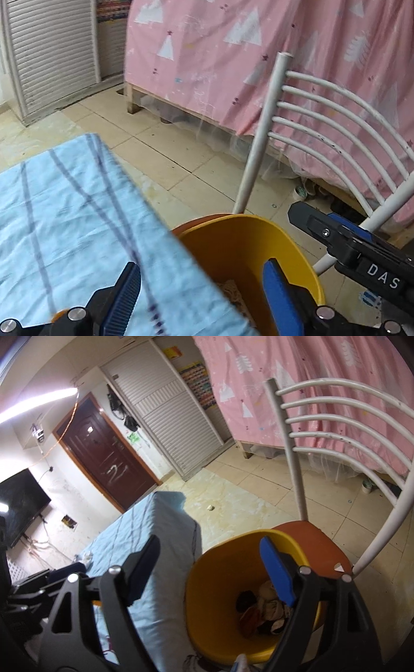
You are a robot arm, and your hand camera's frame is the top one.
(1) Which sits in front relative to the camera, the point at [175, 5] or the point at [16, 294]?
Solution: The point at [16, 294].
(2) Is the separation between the blue-sheeted desk seen at [39, 221] and the camera under 30 cm? True or false?
Solution: True.
(3) The curtain seen at [319, 45] or the point at [59, 27]: which one is nearer the camera?
Solution: The curtain seen at [319, 45].
(4) If I'm looking through this camera, how far away is the point at [98, 262]?
Solution: 18.2 cm.
